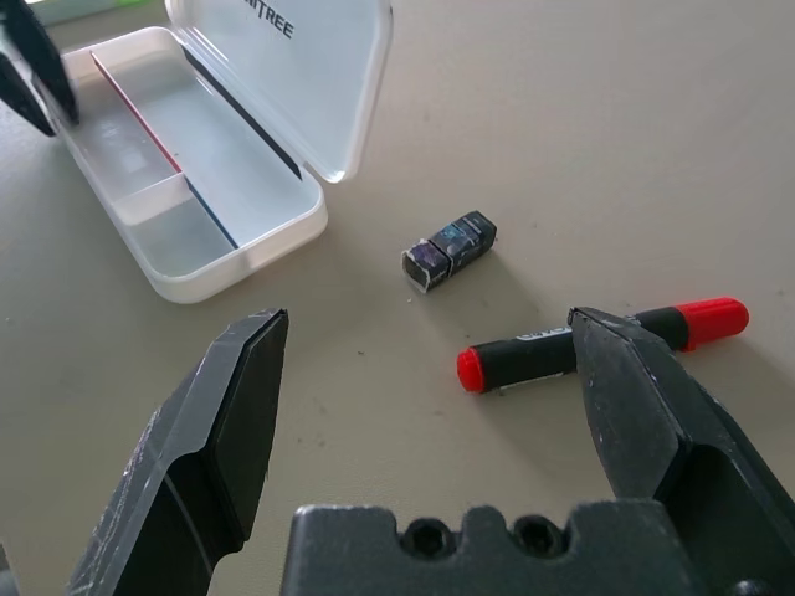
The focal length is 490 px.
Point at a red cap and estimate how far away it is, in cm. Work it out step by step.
Pixel: (722, 317)
Edge pixels: (709, 300), (718, 338)
Size in the image = sqrt((718 - 709)^2 + (338 - 300)^2) = 39 px
True size: about 1.6 cm
Depth = focal length * true size / size in the image = 490 * 1.6 / 39 = 20.1 cm
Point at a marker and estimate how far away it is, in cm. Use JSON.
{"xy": [542, 354], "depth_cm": 18.4}
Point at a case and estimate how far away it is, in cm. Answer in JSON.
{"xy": [208, 112], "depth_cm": 28.7}
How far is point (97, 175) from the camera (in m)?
0.258
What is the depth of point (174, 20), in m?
0.308
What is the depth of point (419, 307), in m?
0.217
